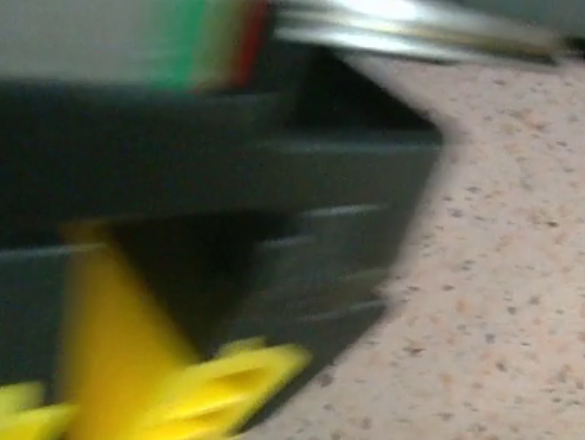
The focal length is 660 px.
Q: Taking depth into account, what's the distance between the point at [193, 321] and the point at [96, 142]? A rough figure will do.
A: 2cm
Q: Which is at a greater distance from the camera, the point at [162, 383] or the point at [469, 91]?
A: the point at [469, 91]
Q: Next, the distance between the point at [466, 128] and the point at [429, 228]. A rough figure will do.
A: 4cm
Q: Between the point at [466, 128] and the point at [193, 321], which is at greater depth?
A: the point at [466, 128]
Q: Which one is closer to the lens, the point at [429, 228] or the point at [96, 142], in this image?
A: the point at [96, 142]
Q: What's the depth of the point at [540, 184] in this frame? A rough figure will do.
A: 19cm
Q: I'm wondering how far the point at [469, 91] is from the point at [162, 383]. A rough figure will do.
A: 19cm
